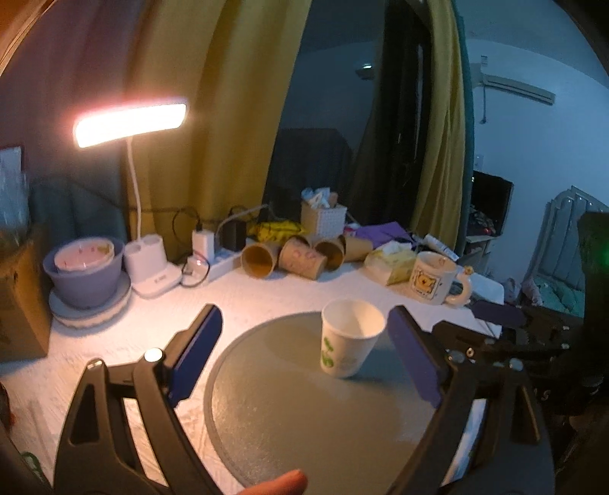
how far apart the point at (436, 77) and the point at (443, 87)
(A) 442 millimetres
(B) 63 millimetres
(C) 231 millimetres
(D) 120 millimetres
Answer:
B
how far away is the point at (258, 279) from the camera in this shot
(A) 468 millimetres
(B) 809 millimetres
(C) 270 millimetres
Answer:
A
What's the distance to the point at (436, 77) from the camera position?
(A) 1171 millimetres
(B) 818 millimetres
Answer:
B
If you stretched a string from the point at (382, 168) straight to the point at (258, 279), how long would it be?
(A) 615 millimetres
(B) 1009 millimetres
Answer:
B
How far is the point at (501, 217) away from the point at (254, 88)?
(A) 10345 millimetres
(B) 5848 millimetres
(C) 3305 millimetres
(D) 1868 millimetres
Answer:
D
